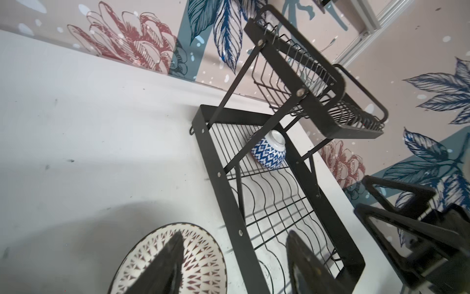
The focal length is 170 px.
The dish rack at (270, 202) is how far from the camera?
37.6 cm

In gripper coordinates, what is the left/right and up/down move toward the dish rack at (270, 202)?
8.3 cm to the right, 19.4 cm down

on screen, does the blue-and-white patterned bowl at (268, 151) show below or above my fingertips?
above

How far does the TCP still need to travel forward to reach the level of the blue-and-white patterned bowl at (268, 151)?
30.2 cm

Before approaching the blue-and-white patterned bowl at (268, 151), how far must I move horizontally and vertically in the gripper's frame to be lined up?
8.8 cm to the right, 11.7 cm down

